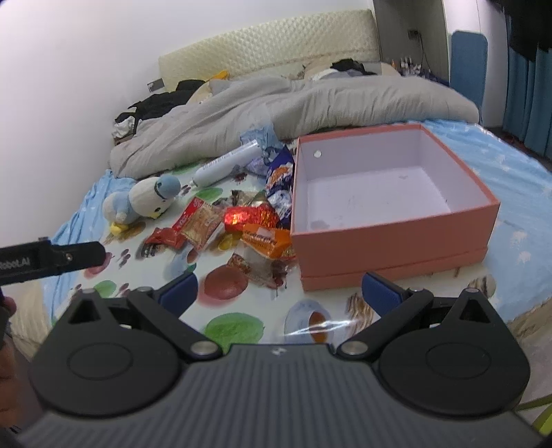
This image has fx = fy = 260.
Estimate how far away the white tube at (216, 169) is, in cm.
75.3
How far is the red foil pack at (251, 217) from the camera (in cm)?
50.6
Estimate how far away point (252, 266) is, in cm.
40.4
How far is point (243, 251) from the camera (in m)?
0.418
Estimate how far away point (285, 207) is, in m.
0.484
